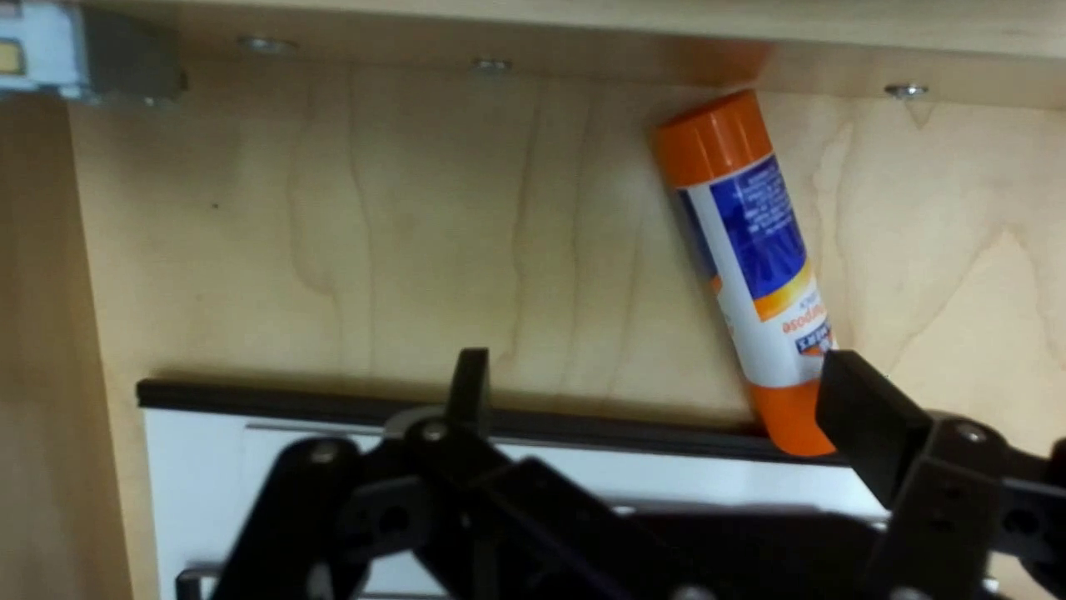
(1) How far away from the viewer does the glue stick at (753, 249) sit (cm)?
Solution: ~16.1 centimetres
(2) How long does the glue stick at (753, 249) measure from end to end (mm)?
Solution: ~105 millimetres
